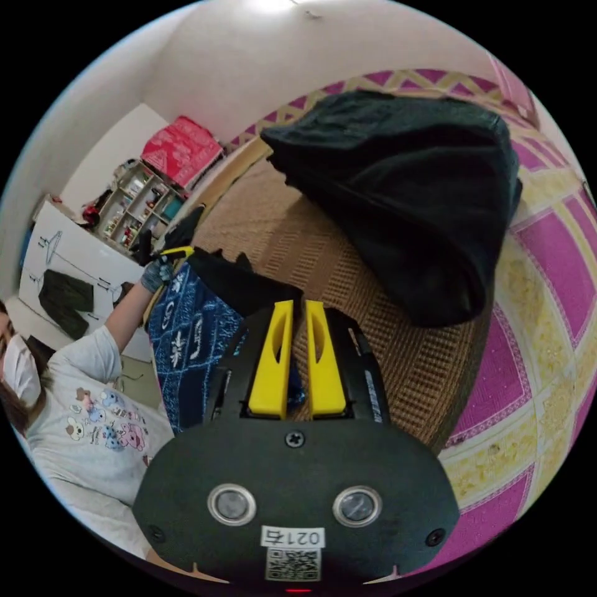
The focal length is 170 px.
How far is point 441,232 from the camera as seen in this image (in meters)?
0.085

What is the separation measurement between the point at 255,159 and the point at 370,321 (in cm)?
110.6

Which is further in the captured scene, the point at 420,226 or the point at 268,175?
the point at 268,175

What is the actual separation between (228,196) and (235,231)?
1.240 ft

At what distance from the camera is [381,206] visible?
128 mm

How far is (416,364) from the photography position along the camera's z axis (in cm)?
15.0

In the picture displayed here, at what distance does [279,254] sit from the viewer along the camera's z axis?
1.032 feet

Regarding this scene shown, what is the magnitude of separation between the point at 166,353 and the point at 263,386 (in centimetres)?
49.7

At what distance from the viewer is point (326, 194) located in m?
0.202

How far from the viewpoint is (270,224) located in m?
0.374

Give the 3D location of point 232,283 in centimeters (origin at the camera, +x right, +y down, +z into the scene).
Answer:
(-13.1, -4.0, 32.7)

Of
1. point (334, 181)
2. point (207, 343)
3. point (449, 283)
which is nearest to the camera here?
point (449, 283)

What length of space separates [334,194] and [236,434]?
0.233m

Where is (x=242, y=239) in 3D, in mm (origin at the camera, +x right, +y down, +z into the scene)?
(-145, -164, 413)

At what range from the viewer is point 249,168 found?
76.3 cm

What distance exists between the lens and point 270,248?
33.6 centimetres

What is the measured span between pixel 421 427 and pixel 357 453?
151 millimetres

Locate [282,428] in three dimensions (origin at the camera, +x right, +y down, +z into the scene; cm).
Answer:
(-0.6, 3.9, 4.7)

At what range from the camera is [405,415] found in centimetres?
13.5

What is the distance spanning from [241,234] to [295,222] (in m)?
0.177

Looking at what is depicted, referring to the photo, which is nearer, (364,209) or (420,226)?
(420,226)

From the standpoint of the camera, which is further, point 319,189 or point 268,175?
point 268,175

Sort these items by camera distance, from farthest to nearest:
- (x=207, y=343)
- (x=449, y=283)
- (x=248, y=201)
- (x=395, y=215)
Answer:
(x=248, y=201), (x=207, y=343), (x=395, y=215), (x=449, y=283)
